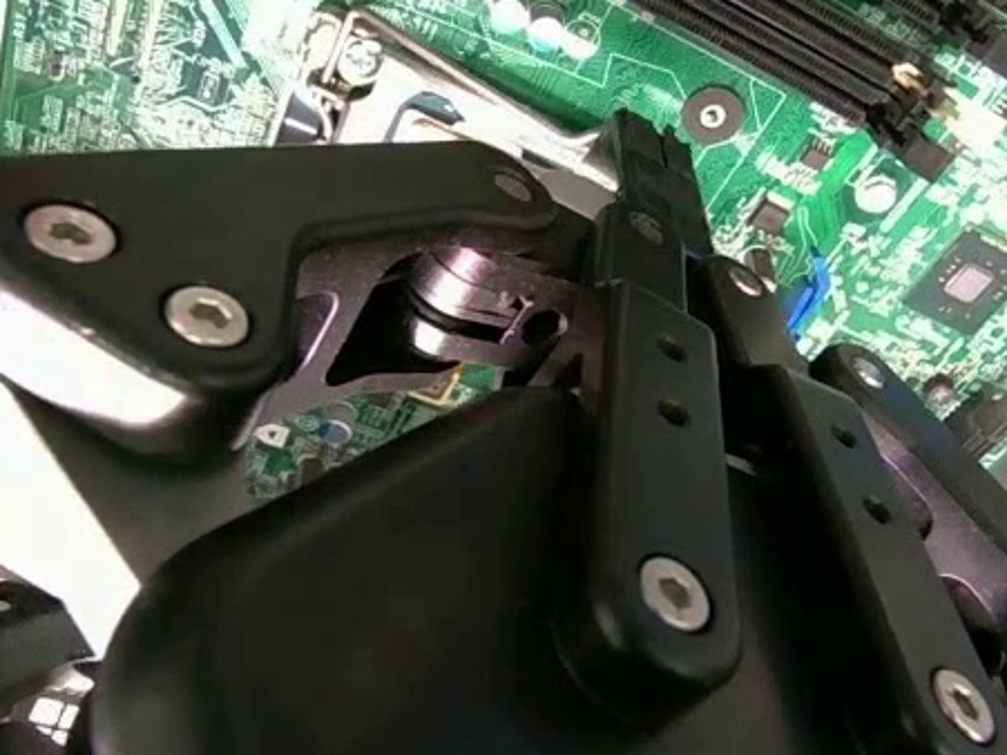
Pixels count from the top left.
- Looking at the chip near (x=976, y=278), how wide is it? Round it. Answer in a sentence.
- Edge to edge, the chip near (x=976, y=278) spans 2 cm.
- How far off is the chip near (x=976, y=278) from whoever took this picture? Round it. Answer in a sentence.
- From the viewpoint of this photo, the chip near (x=976, y=278) is 19 cm away.
